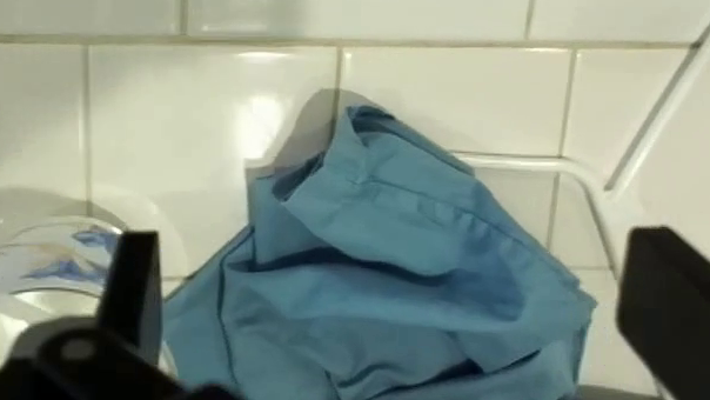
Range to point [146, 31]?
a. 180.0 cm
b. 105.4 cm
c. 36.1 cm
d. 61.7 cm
c
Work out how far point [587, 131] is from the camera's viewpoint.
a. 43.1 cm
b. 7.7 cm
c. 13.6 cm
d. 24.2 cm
a
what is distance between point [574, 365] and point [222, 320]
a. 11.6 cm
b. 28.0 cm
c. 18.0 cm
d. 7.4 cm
c
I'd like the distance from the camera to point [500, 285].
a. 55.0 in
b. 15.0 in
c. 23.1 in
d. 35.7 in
b
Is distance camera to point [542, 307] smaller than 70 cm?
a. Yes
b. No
a
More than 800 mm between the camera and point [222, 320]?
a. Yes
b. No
b
